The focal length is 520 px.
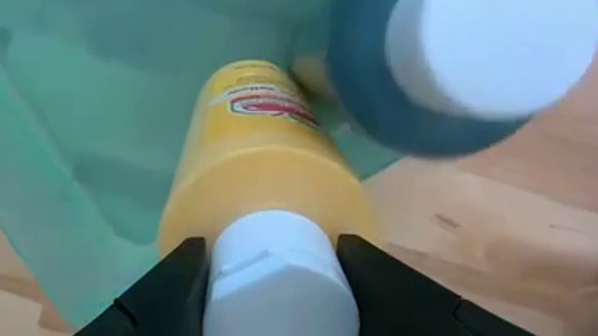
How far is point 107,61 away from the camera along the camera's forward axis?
0.773 ft

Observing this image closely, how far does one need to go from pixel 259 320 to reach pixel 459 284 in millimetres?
209

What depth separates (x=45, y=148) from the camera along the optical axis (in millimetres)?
240

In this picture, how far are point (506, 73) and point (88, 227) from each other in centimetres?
22.1

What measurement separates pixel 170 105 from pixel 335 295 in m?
0.178

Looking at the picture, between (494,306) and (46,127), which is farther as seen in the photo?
(494,306)

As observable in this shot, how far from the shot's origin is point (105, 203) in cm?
24.8

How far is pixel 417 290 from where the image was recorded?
8.2 cm

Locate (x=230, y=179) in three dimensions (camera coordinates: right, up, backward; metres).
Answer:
(-0.014, -0.002, -0.105)

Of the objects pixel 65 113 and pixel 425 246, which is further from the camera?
pixel 425 246

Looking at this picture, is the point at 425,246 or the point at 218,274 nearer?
the point at 218,274

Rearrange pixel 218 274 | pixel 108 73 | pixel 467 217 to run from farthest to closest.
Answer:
pixel 467 217, pixel 108 73, pixel 218 274

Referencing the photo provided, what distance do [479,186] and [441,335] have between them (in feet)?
0.674

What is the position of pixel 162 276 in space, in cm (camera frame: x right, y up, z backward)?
(-2.2, -1.8, -8.2)

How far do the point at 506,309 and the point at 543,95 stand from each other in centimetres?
22.1

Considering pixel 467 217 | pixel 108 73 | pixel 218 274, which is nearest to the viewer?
pixel 218 274

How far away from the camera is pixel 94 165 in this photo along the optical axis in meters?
0.244

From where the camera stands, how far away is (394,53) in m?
0.097

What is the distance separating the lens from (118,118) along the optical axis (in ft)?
0.790

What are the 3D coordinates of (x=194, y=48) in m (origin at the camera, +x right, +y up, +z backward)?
(-0.049, 0.056, -0.239)

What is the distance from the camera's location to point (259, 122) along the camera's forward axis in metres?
0.125

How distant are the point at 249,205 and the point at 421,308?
1.67 inches

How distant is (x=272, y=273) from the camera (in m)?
0.082
